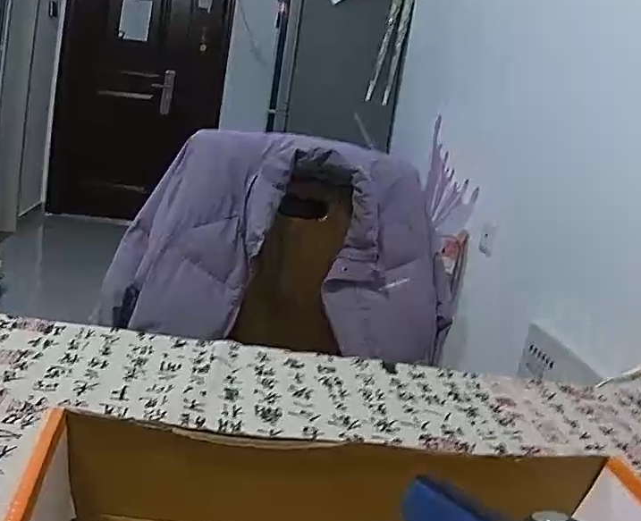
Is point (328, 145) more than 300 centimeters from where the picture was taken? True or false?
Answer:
false
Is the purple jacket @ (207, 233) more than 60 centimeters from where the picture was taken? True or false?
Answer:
true
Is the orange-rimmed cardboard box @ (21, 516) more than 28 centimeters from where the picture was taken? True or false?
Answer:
false
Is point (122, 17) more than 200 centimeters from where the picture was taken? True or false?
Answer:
true
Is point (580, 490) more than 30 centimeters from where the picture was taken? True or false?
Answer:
true
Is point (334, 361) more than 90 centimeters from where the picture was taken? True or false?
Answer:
false
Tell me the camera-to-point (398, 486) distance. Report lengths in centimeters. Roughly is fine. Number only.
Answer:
35
